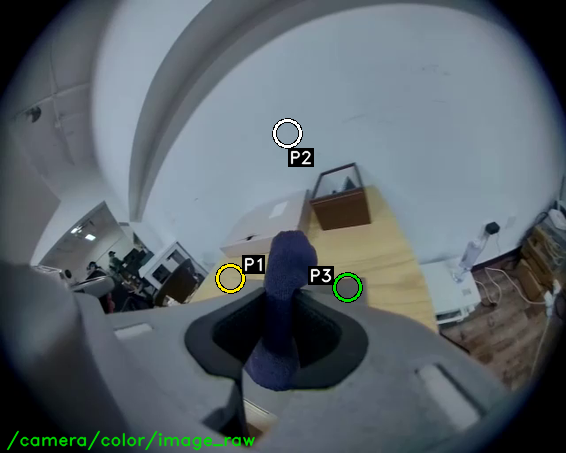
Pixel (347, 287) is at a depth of 0.158m.
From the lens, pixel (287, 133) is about 0.396m away.
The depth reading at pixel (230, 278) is 0.389m.
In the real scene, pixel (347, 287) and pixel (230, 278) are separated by 0.348m, point to point.
